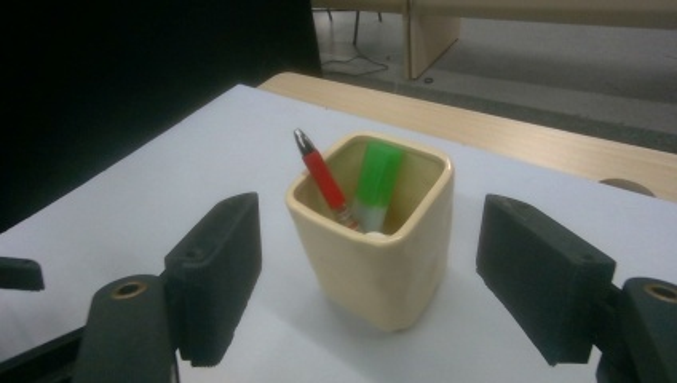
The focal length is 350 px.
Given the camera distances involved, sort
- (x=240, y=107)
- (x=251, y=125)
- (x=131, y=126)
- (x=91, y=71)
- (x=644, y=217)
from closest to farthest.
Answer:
1. (x=644, y=217)
2. (x=251, y=125)
3. (x=240, y=107)
4. (x=91, y=71)
5. (x=131, y=126)

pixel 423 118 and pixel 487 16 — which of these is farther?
pixel 487 16

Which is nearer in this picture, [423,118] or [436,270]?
[436,270]

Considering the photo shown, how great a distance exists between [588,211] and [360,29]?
7.679 feet

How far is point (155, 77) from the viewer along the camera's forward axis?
3.047ft

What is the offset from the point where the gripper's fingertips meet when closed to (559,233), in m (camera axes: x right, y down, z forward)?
(0.040, 0.003, -0.036)

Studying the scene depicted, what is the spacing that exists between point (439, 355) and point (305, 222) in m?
0.135

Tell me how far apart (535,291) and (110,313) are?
8.5 centimetres

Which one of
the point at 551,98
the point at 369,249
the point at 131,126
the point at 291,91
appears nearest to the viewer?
the point at 369,249

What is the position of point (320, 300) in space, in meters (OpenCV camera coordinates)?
(-0.014, 0.088, 0.280)

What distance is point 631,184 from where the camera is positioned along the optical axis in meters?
0.336

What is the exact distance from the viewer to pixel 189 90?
101.8 centimetres

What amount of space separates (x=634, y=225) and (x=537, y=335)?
285 millimetres

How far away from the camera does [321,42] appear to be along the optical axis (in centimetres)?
232.2

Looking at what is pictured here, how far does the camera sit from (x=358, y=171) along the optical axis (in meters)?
0.259

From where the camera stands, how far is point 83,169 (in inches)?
33.58

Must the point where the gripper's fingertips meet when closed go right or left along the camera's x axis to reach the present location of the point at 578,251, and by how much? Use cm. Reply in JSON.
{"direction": "right", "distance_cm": 4.0}

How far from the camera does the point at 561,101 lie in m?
1.492

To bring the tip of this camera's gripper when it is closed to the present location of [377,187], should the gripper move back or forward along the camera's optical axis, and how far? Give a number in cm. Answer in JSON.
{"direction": "forward", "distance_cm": 11.6}

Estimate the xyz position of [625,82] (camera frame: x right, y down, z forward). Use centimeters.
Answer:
(126.5, -48.2, 151.8)

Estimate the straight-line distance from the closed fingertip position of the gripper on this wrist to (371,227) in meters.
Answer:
0.130

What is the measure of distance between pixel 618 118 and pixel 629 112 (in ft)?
0.214

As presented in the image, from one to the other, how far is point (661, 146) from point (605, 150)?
4.023 ft

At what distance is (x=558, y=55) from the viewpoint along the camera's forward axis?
5.785 feet

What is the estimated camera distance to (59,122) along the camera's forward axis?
79.2 centimetres

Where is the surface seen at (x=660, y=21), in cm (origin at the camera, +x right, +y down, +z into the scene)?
(108.1, -57.0, 116.2)

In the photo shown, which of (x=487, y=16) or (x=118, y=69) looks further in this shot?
(x=487, y=16)
